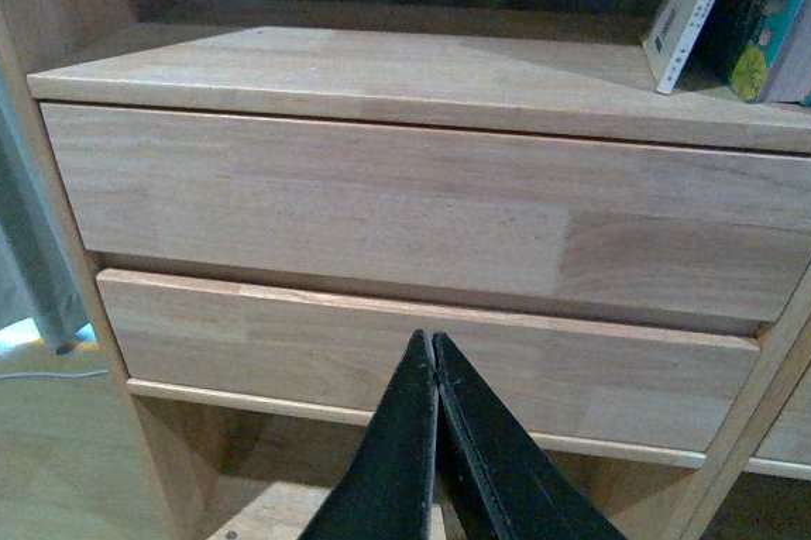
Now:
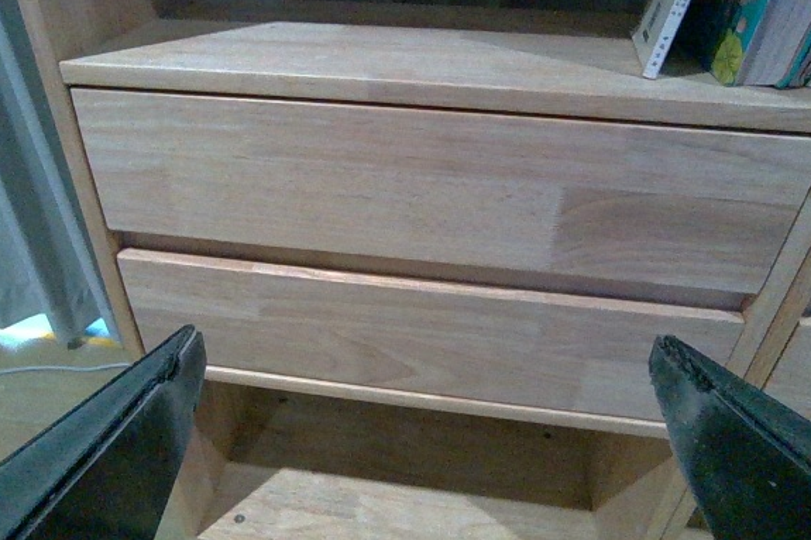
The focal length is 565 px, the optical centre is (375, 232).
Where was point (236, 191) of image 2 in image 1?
[220, 211]
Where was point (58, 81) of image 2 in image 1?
[26, 95]
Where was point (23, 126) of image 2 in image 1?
[5, 129]
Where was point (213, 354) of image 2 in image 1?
[198, 376]
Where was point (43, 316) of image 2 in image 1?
[30, 321]
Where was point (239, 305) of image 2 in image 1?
[226, 328]
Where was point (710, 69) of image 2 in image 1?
[728, 83]
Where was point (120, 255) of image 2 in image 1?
[99, 276]
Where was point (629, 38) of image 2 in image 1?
[640, 45]
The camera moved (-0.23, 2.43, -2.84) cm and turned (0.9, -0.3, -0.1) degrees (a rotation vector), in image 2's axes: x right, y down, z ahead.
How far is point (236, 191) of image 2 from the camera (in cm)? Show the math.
In image 1: (220, 211)
Lens distortion: small
With the camera's turn undone = (220, 211) rotated by (-0.9, 0.3, 0.1) degrees = (223, 220)
Disparity in y = 220 - 191 = 29 px
Pixels from centre = 220 - 232 = -12 px
Depth = (focal length * move down - pixels from centre * move ahead) / disparity = (565 * 2.43 - (-12) * (-2.84)) / 29 = (1372.95 - 34.08) / 29 = 1338.87 / 29 = 46.2 cm
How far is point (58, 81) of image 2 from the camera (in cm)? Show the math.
In image 1: (26, 95)
Lens distortion: small
With the camera's turn undone = (26, 95) rotated by (-0.9, 0.3, 0.1) degrees = (32, 104)
Disparity in x = 32 - 58 = -26 px
Pixels from centre = 32 - 375 = -343 px
Depth = (focal length * move right - pixels from centre * move ahead) / disparity = (565 * (-0.23) - (-343) * (-2.84)) / (-26) = (-129.95 - 974.12) / (-26) = -1104.07 / (-26) = 42.5 cm
